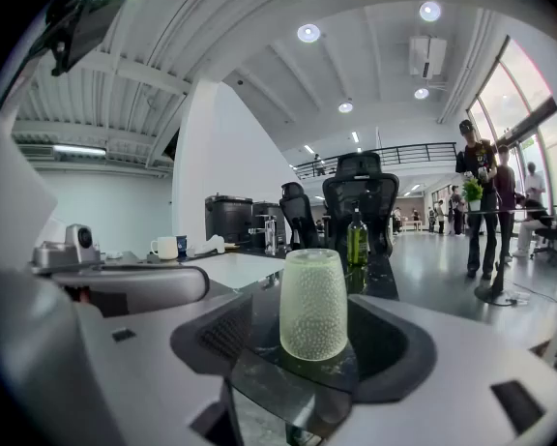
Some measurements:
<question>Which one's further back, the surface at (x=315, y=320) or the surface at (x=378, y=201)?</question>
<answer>surface at (x=378, y=201)</answer>
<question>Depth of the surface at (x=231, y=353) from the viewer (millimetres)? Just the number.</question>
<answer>64</answer>
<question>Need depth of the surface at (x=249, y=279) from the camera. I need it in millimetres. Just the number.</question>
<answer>345</answer>
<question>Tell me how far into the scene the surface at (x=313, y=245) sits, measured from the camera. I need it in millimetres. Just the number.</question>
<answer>1492</answer>
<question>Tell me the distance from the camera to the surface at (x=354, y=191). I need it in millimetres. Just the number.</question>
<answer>862</answer>
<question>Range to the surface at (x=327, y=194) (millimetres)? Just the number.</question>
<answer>951</answer>
